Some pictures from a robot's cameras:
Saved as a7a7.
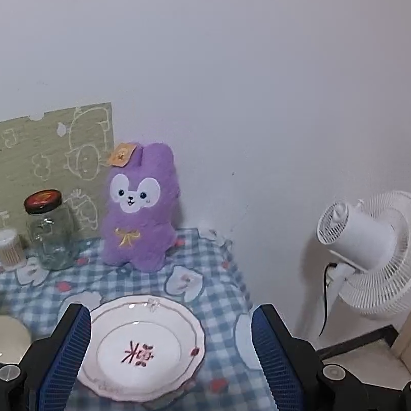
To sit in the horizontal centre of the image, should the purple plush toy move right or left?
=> right
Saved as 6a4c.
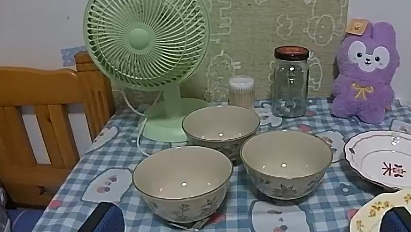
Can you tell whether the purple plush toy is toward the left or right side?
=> right
